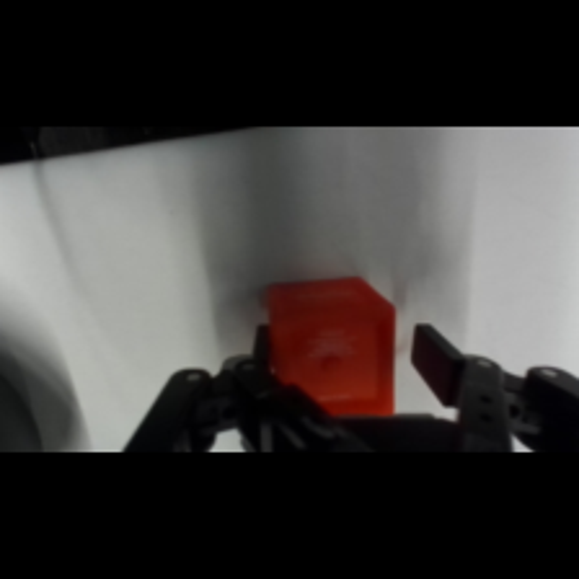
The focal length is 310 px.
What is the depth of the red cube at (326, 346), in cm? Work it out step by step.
Actual size ≈ 5.1 cm
Opposite edges: (272, 346), (394, 346)
Size in the image = 394 − 272 = 122 px
Distance = focal length × actual size ÷ size in the image = 310 × 5.1 ÷ 122 = 13.0 cm
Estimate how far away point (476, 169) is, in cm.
16.6
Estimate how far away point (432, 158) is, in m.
0.164
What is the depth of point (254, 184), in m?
0.163
